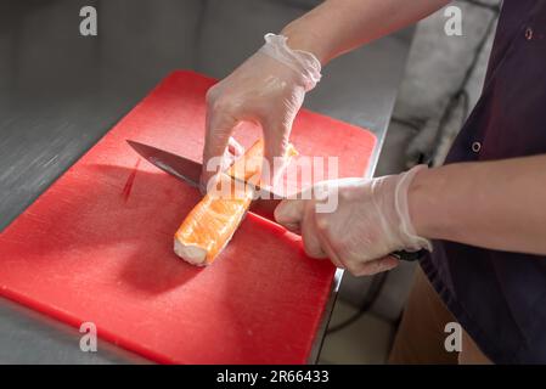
Does the width of the chef knife at x=195, y=174 exceed 20 millimetres?
Yes.
Roughly how long would you say the chef knife at x=195, y=174 is in mm? Leave out the unit.
330
Ignore everything else; how wide is the salmon piece at x=220, y=210 in mm? Leave out the unit.
43
What's the latex glove at x=355, y=221's width in mm? Leave out the unit.
93
